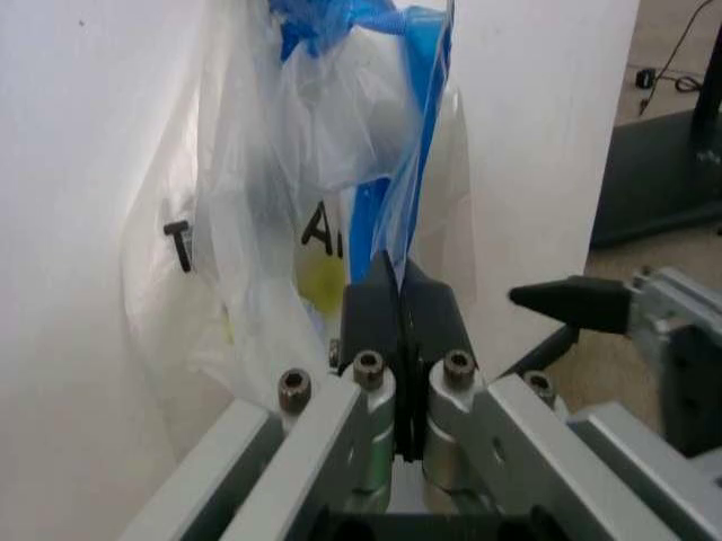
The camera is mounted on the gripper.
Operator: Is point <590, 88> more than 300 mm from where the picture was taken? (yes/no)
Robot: Yes.
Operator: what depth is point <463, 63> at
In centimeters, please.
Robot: 38.7
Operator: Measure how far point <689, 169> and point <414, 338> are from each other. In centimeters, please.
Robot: 140.8
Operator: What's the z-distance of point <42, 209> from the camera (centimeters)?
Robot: 25.2
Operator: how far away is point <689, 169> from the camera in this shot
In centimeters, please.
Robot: 108.5
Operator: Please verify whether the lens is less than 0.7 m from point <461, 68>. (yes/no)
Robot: Yes.
